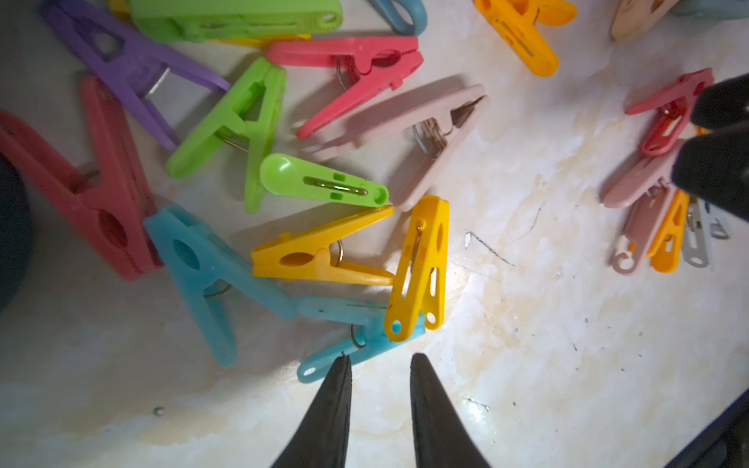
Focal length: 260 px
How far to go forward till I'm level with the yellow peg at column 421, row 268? 23 mm
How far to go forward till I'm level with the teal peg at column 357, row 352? 16 mm
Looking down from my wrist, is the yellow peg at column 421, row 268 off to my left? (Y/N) N
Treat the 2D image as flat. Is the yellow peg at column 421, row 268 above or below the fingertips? above
